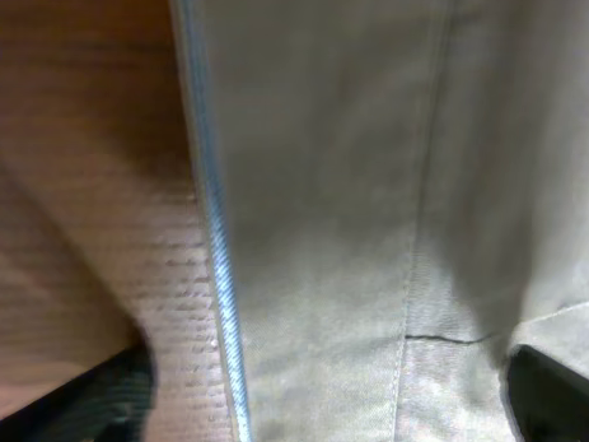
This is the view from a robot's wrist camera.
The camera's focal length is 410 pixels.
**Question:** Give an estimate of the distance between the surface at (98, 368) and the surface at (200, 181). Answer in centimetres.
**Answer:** 4.1cm

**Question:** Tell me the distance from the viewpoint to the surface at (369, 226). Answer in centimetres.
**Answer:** 8.5cm

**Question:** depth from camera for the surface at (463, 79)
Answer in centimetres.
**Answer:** 7.4cm

